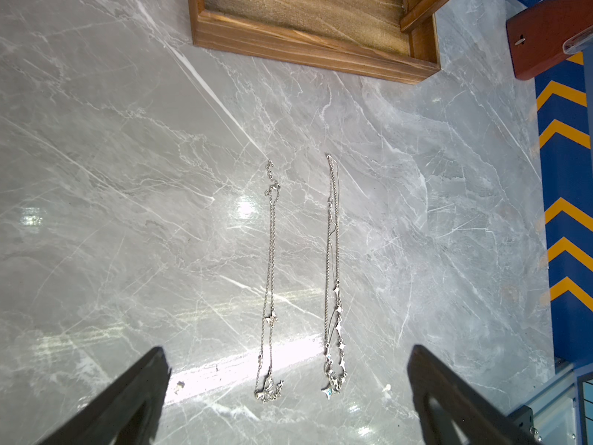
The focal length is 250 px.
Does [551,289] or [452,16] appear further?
[551,289]

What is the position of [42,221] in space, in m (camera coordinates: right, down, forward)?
(-0.180, 0.000, 0.171)

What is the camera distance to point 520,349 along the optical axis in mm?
465

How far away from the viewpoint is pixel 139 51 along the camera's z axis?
201 mm

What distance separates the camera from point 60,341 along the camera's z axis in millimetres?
174

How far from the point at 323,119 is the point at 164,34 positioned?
0.168 m

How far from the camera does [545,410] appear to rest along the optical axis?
1.627 ft

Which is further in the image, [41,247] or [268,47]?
[268,47]

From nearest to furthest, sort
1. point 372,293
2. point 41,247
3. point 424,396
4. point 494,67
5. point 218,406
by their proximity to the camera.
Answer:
point 424,396 < point 41,247 < point 218,406 < point 372,293 < point 494,67

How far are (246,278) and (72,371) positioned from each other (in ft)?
0.454

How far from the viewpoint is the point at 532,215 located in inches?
19.89

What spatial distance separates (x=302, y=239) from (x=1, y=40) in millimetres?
268

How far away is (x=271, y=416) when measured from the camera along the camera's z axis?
9.63 inches

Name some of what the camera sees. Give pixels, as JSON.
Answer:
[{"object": "star-charm chain", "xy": [331, 246]}, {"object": "plain chain", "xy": [270, 269]}]

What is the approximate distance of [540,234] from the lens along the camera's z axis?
0.517 m

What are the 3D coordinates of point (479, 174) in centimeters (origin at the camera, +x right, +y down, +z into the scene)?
(30.6, -7.5, 42.3)

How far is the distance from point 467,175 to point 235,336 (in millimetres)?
412

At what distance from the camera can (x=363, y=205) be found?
1.003 ft
